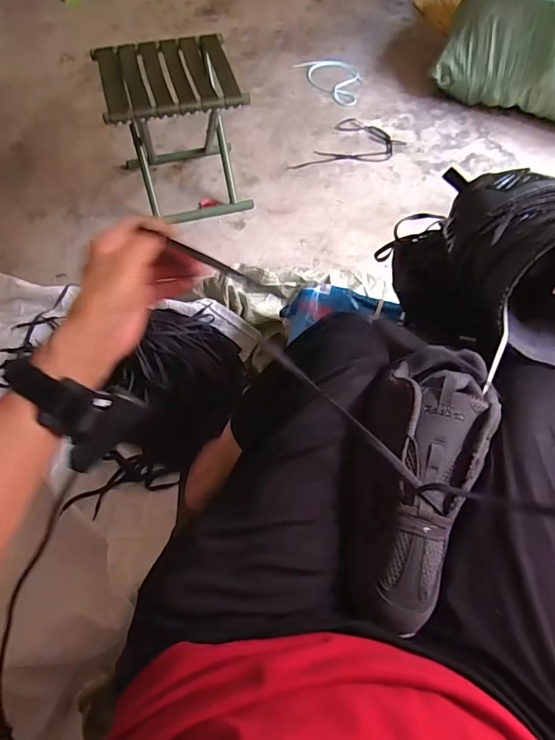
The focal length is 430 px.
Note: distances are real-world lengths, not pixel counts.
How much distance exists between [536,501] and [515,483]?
0.067ft

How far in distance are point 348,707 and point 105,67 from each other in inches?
47.06

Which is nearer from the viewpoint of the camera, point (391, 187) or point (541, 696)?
point (541, 696)

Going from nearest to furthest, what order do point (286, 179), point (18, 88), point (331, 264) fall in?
1. point (331, 264)
2. point (286, 179)
3. point (18, 88)

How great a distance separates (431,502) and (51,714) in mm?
657

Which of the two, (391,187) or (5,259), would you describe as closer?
(5,259)

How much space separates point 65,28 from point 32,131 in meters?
0.56

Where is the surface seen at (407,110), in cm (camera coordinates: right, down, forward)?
(42.5, -84.5, 139.9)

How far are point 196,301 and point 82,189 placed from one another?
0.62 m

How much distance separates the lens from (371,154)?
130.6 cm

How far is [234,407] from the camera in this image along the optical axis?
2.664 ft

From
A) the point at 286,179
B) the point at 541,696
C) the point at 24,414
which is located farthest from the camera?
the point at 286,179

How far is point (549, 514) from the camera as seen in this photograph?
0.36 meters

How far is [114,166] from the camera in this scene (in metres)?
1.27

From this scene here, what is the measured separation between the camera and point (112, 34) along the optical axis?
1.61 m

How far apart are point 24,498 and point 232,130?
51.91 inches

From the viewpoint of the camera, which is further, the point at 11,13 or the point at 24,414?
the point at 11,13

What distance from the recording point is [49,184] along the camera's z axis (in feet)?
4.05

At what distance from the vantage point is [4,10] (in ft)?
5.36

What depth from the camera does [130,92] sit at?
0.92 metres

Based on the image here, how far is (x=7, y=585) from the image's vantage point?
2.054 feet

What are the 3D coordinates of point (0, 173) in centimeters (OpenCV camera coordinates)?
(-80.8, -57.5, 125.6)

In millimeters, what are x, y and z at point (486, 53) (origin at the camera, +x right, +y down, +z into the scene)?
(625, -947, 1287)
